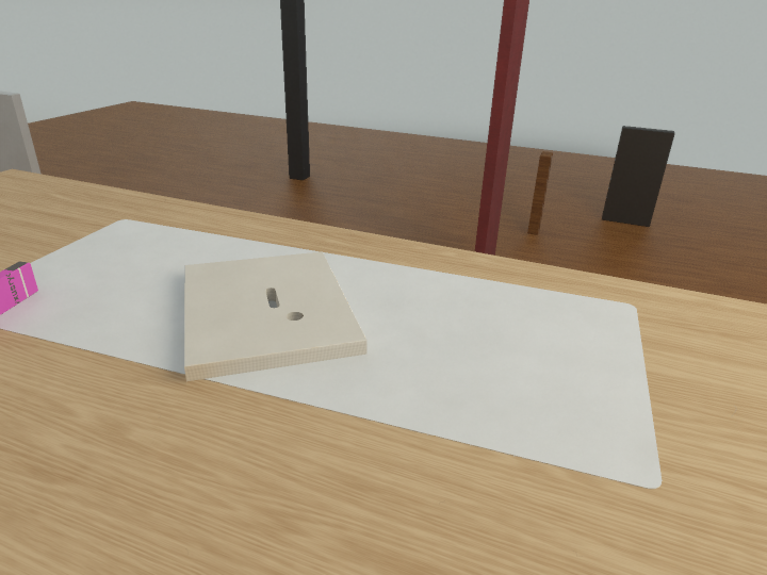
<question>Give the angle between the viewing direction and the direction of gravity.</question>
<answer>62°</answer>
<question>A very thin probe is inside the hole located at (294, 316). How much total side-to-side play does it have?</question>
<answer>0.013 meters</answer>
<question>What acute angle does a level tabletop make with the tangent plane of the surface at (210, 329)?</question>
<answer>0°</answer>
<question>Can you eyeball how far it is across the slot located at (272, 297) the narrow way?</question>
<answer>0.008 meters</answer>
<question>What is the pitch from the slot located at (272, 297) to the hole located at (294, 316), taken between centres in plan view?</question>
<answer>0.036 meters</answer>
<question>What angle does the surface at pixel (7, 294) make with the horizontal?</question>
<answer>90°</answer>
